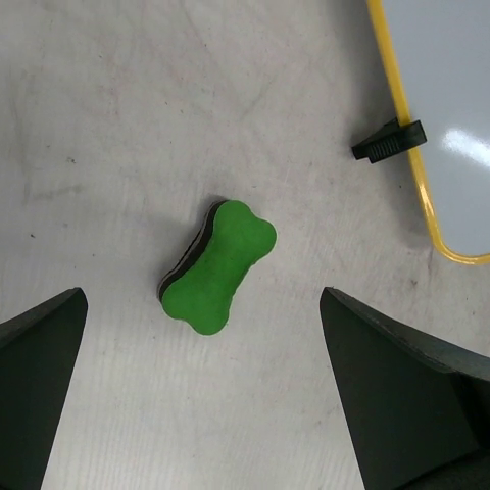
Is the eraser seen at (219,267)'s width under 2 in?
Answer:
Yes.
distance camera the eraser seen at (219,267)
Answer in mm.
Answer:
Roughly 213 mm from the viewpoint.
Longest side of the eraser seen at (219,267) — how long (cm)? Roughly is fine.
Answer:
Estimated 7 cm.
